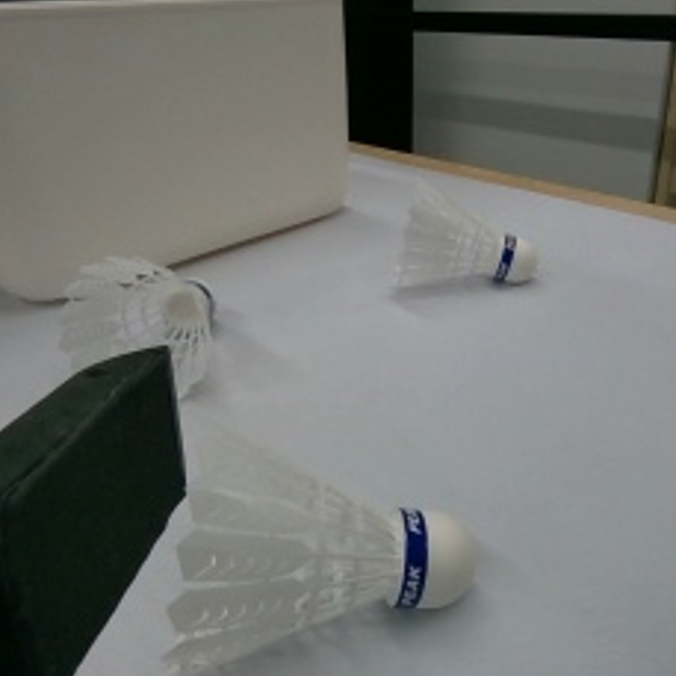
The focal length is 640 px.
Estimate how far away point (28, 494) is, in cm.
6.1
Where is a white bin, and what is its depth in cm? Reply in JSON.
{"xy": [122, 125], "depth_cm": 33.8}
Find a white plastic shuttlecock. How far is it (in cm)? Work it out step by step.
Location: (134, 308)
Opposite edges: (65, 304), (208, 340)
Span in pixels = √((208 - 65)² + (340 - 304)²) = 147 px
Actual span ≈ 5.6 cm
Depth = focal length × actual span / span in pixels = 640 × 5.6 / 147 = 24.4 cm
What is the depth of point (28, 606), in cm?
6.0
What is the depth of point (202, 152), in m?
0.376
